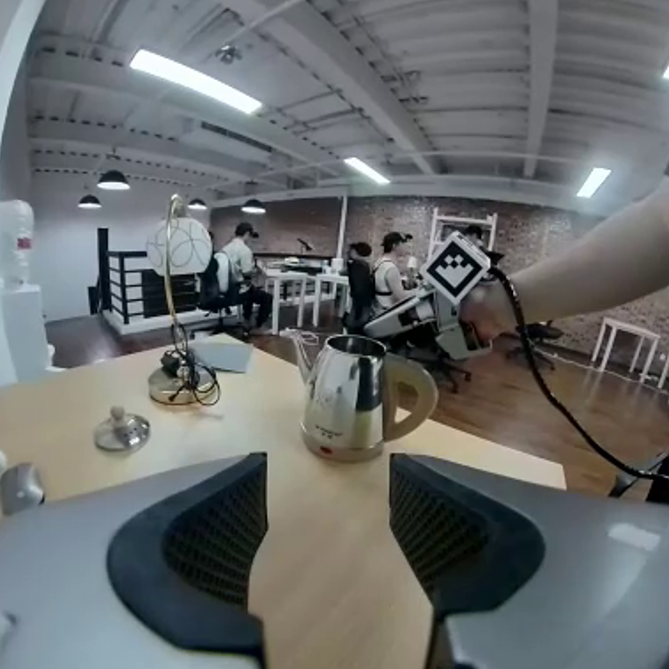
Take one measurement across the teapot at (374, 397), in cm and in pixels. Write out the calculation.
Actual size: about 19.4 cm
Edge pixels: (308, 397), (436, 397)
Size in pixels = 436 - 308 = 128 px
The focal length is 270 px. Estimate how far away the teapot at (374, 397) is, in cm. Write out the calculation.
Depth = focal length * actual size / size in pixels = 270 * 19.4 / 128 = 40.9 cm
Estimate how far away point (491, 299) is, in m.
0.306
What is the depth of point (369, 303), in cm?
253.4
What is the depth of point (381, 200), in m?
4.822
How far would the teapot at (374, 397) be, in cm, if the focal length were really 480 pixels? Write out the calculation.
Depth = focal length * actual size / size in pixels = 480 * 19.4 / 128 = 72.8 cm
